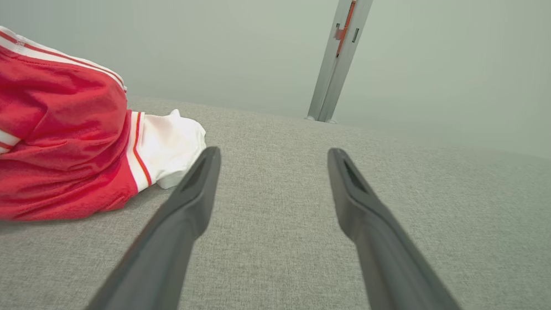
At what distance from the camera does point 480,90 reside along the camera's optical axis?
30.30 inches

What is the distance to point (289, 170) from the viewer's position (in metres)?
0.331

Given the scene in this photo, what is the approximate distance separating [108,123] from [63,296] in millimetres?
142

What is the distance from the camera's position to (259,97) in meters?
0.757

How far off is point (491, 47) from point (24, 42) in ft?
3.086

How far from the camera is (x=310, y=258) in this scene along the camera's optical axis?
0.786 ft

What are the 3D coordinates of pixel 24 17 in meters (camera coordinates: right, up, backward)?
(-0.628, 0.341, -0.610)

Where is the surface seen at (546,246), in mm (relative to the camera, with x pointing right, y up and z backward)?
(312, -106, -314)

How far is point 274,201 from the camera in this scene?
284 mm

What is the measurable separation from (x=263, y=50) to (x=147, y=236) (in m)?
0.683

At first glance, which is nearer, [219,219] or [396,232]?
[396,232]

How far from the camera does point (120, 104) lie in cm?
25.7

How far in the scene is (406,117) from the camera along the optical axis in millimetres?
810

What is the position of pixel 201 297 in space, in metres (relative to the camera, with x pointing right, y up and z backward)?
(-0.054, -0.103, -0.198)

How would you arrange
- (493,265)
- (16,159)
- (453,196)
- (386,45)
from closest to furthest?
1. (16,159)
2. (493,265)
3. (453,196)
4. (386,45)

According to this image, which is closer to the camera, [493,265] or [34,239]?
[34,239]

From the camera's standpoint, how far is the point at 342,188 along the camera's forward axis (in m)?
0.089

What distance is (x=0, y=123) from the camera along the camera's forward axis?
0.182m

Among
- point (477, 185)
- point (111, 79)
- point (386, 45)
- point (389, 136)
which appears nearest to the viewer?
point (111, 79)

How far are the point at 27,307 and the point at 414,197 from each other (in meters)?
0.375

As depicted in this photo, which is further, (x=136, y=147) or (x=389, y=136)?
(x=389, y=136)

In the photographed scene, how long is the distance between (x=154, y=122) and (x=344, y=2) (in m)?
0.549

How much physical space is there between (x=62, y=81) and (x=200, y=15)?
500 mm
